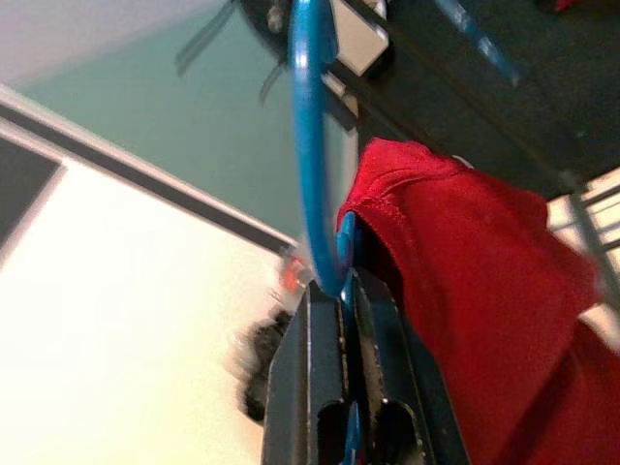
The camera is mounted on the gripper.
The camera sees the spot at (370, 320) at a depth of 7.7 cm.
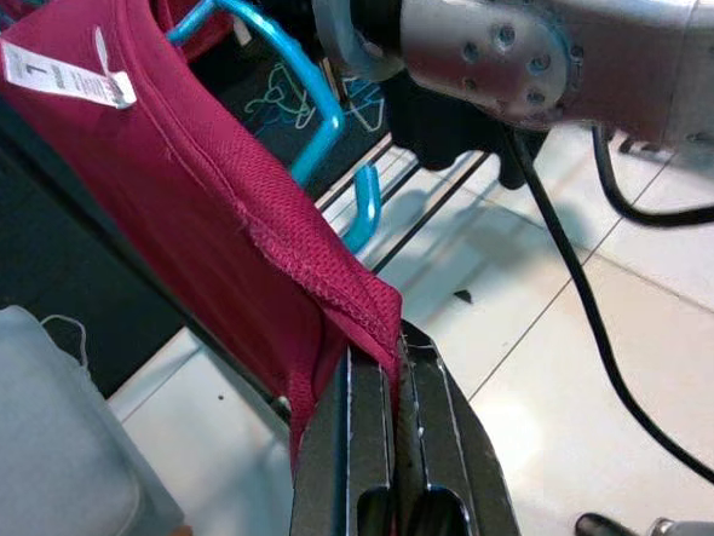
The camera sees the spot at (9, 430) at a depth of 77.5 cm.
